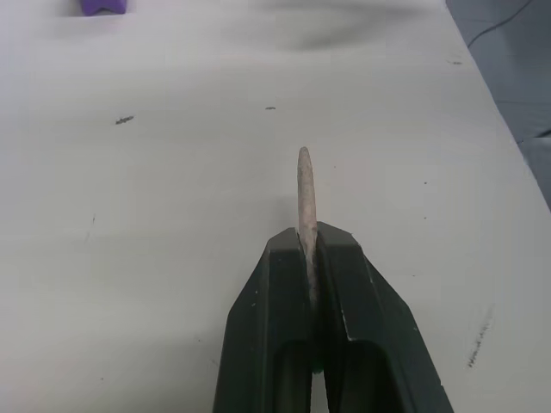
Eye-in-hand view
Give me the depth of the spot at (151, 212). Round it. Don't use digits.
Answer: twelve centimetres
What's the camera's distance to the spot at (486, 311)? Round it. Don't use digits.
Answer: ten centimetres
Is the gap between the camera and the spot at (256, 215) smaller than 5.5 centimetres?
Answer: nope
What is the distance between the camera and the spot at (496, 308)? Round it. Don't use digits.
Answer: ten centimetres
So which is further, the spot at (159, 351) or the spot at (310, 384)?
Answer: the spot at (159, 351)
Could you check if the spot at (452, 371) is closer to the camera than 15 centimetres?
Answer: yep
